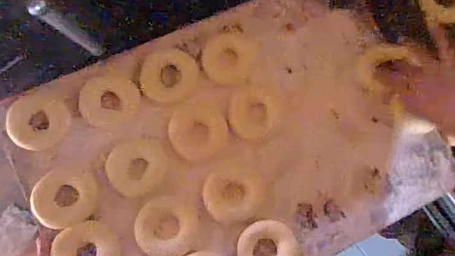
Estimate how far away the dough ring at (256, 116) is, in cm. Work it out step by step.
Endpoints: (253, 85), (253, 140)
True span ~ 8.7 cm
Apparent span = 140 - 85 = 55 px
Focal length ~ 410 px
Depth = focal length * true span / apparent span = 410 * 8.7 / 55 = 64.9 cm
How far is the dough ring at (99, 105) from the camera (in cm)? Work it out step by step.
Endpoints: (78, 101), (140, 101)
True span ~ 9.4 cm
Apparent span = 140 - 78 = 62 px
Depth = focal length * true span / apparent span = 410 * 9.4 / 62 = 62.2 cm
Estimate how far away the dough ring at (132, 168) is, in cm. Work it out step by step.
Endpoints: (104, 168), (166, 168)
True span ~ 9.3 cm
Apparent span = 166 - 104 = 62 px
Depth = focal length * true span / apparent span = 410 * 9.3 / 62 = 61.5 cm
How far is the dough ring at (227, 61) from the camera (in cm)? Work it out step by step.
Endpoints: (200, 58), (252, 58)
True span ~ 8.3 cm
Apparent span = 252 - 200 = 52 px
Depth = focal length * true span / apparent span = 410 * 8.3 / 52 = 65.4 cm
